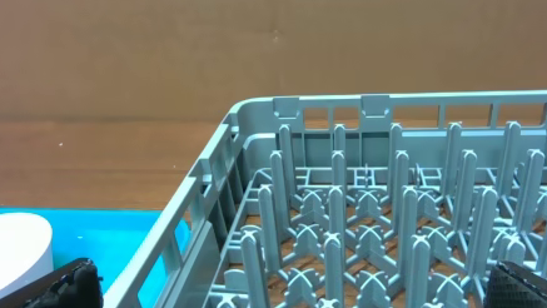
Prompt: Do we move right or left to line up with the grey dish rack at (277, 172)?
Response: Confirmed: left.

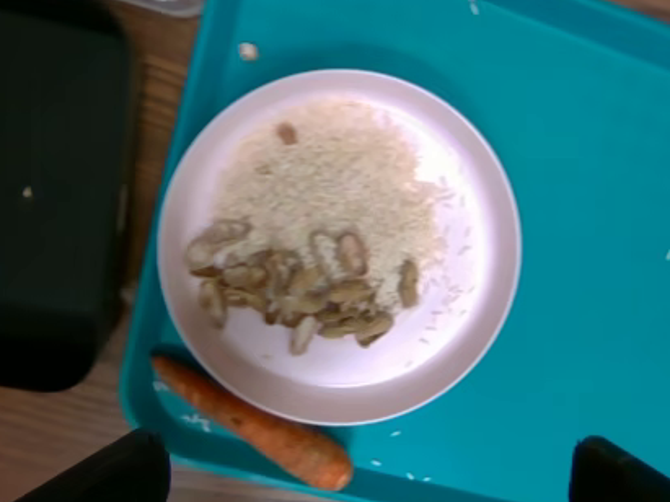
Prompt: Do we move right or left to line up with the white plate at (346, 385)?
Response: Confirmed: left.

